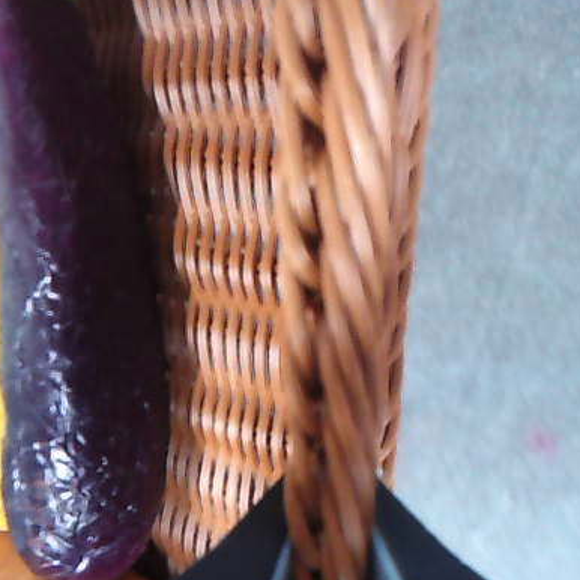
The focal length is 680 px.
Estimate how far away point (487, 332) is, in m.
0.25
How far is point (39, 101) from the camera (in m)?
0.15
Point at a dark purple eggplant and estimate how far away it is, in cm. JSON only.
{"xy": [81, 349], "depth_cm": 15.1}
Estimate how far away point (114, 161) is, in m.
0.16
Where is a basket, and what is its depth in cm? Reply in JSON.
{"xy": [215, 77], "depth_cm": 16.3}
